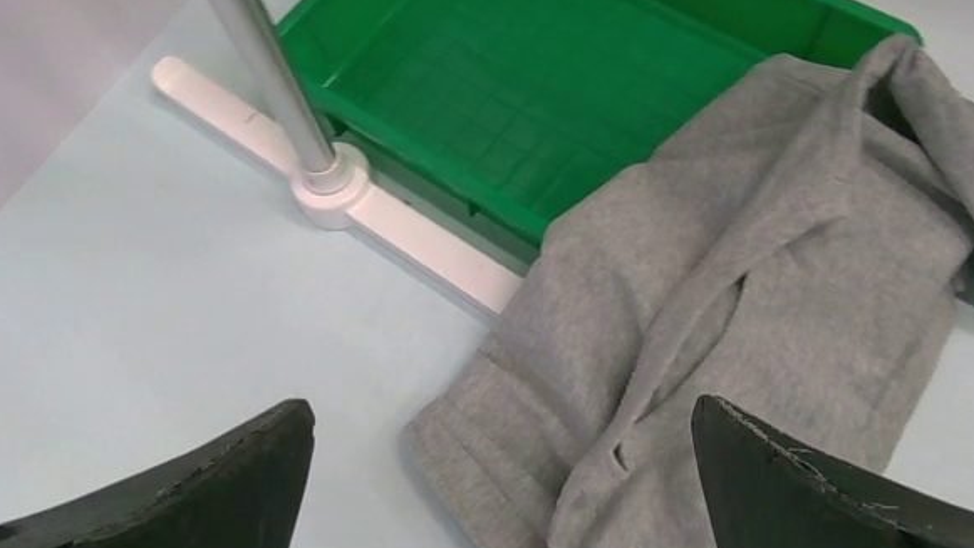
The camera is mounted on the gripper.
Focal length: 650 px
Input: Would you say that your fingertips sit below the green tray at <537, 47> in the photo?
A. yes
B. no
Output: A
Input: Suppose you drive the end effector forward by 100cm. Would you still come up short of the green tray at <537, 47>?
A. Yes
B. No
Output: B
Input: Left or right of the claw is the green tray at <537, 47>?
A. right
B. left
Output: A
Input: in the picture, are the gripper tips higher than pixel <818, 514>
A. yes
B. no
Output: A
